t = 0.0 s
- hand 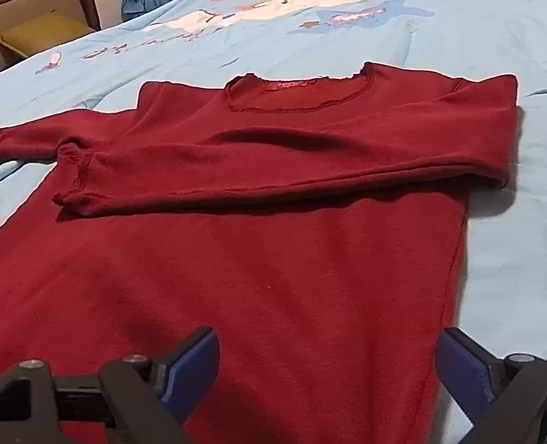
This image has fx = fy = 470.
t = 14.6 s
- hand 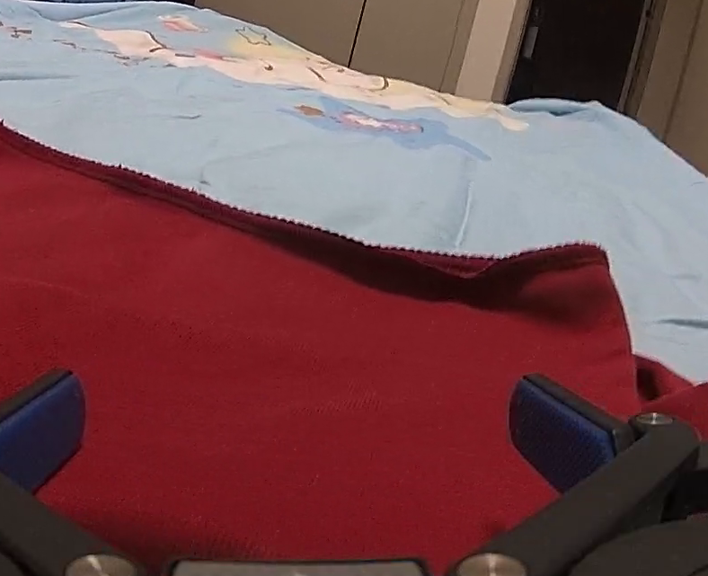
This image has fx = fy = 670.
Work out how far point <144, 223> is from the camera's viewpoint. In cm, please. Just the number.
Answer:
31.5
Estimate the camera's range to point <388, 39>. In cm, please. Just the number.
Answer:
281.3
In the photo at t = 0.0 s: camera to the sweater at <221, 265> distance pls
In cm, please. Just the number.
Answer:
26.7
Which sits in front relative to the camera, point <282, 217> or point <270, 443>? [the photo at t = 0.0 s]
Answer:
point <270, 443>
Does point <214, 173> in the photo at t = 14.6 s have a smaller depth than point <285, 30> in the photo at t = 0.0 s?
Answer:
yes
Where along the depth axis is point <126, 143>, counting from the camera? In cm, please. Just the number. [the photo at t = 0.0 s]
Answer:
47.6
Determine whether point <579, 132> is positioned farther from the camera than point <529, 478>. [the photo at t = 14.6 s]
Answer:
yes
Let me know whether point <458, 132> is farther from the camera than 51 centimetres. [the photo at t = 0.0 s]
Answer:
no
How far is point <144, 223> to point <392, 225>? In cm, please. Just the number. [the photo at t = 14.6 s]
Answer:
18.6
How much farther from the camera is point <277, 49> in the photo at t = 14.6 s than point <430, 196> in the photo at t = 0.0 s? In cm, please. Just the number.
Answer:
138.0
